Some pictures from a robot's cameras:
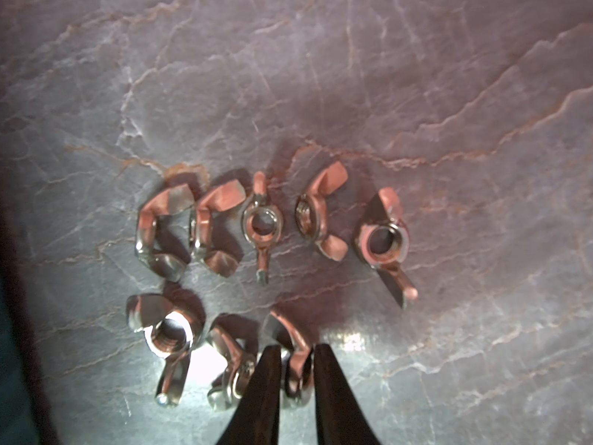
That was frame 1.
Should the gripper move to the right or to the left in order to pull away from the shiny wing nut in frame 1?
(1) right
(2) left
2
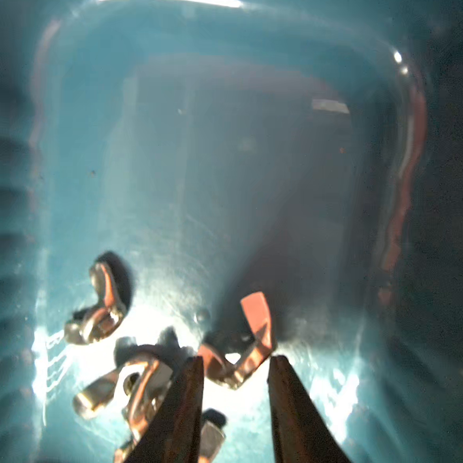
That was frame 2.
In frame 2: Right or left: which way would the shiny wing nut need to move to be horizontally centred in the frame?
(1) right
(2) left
1
